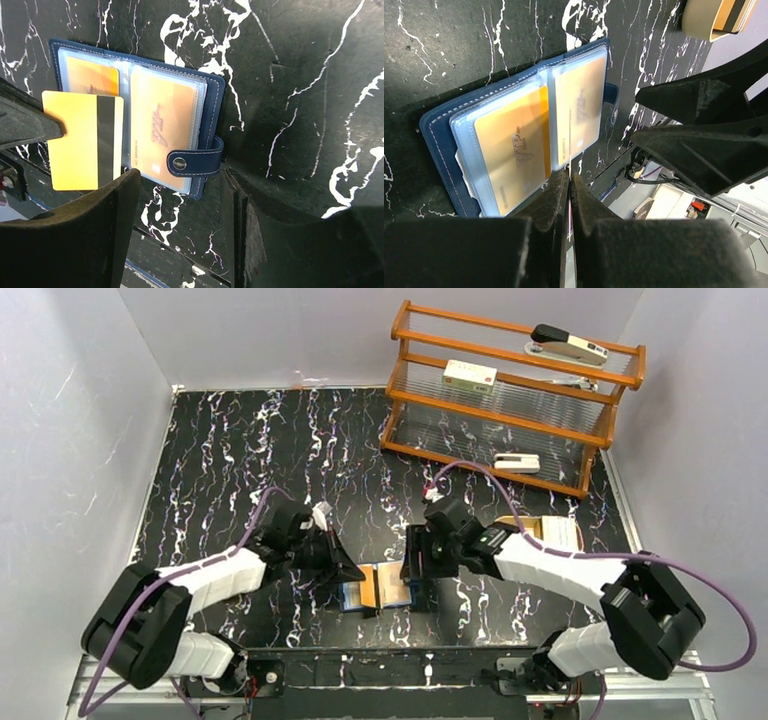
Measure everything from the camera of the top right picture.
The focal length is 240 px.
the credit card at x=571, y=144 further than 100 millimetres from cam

Yes

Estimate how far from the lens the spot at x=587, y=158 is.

281 millimetres

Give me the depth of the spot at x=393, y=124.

101 millimetres

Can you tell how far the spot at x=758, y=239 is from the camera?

722 millimetres

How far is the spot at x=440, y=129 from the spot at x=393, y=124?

18 millimetres

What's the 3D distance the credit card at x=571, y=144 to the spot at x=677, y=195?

751 millimetres

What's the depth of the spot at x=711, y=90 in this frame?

209 millimetres

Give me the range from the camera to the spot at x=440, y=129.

109 millimetres

